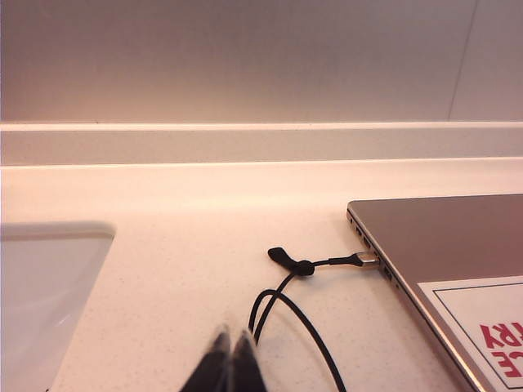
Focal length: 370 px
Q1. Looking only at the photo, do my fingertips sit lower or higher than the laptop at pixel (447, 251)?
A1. The fingertips are lower in the photo.

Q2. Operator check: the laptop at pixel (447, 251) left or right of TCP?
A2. Going by the photo, right.

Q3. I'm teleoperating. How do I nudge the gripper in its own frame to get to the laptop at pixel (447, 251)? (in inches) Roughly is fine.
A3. The gripper should go 6 in to the right, 4 in down and 7 in forward.

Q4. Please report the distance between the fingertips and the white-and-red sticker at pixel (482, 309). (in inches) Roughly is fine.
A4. My estimate: 8 in.

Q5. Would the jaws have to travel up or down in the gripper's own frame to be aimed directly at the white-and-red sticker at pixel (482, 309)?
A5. Go down.

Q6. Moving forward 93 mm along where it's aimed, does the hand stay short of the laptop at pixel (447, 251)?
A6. Yes

